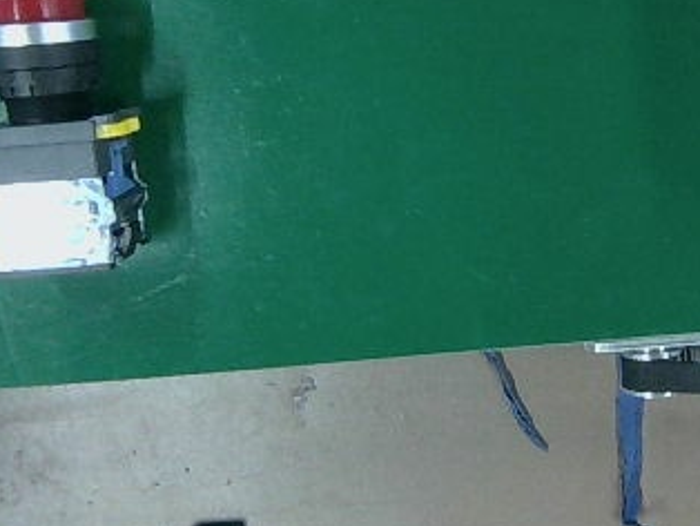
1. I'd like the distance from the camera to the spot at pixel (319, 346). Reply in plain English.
Relative to the camera, the spot at pixel (319, 346) sits at a depth of 30.4 cm.
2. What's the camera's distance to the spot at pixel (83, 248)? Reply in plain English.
The estimated depth of the spot at pixel (83, 248) from the camera is 28.4 cm.
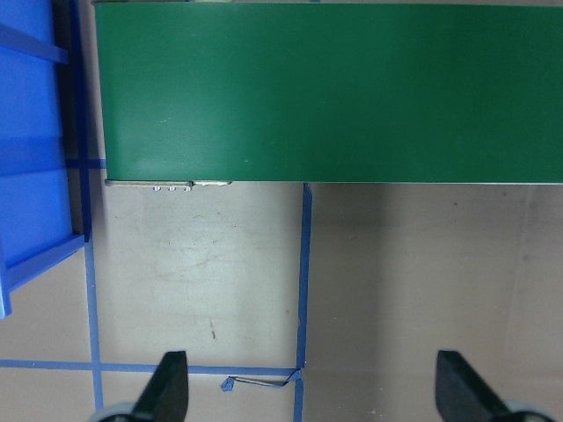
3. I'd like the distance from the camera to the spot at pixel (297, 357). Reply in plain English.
Relative to the camera, the spot at pixel (297, 357) sits at a depth of 49.3 cm.
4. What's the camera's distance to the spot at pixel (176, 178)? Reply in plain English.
The estimated depth of the spot at pixel (176, 178) from the camera is 37.8 cm.
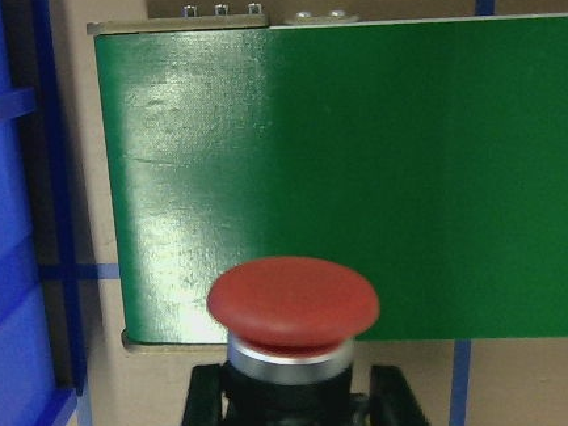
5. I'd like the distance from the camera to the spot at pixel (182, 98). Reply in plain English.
Relative to the camera, the spot at pixel (182, 98) sits at a depth of 28.0 cm.
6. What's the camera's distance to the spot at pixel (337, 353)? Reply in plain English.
The estimated depth of the spot at pixel (337, 353) from the camera is 14.4 cm.
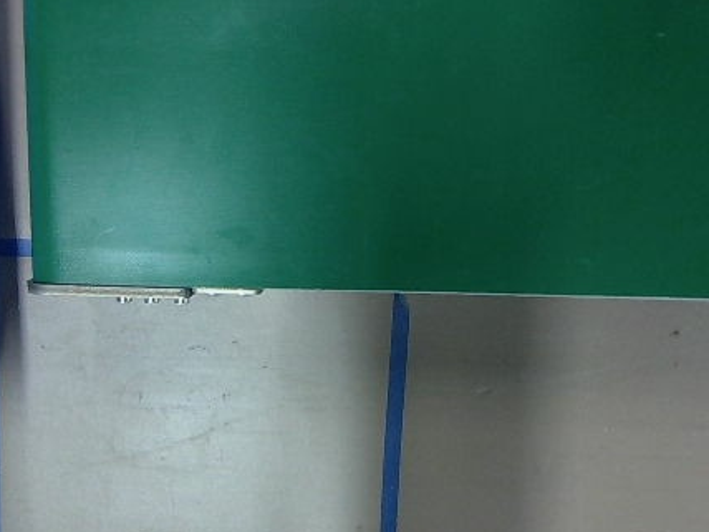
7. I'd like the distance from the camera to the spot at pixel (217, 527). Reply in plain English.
Relative to the camera, the spot at pixel (217, 527) sits at a depth of 47.8 cm.
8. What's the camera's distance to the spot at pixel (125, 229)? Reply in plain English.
The estimated depth of the spot at pixel (125, 229) from the camera is 38.2 cm.
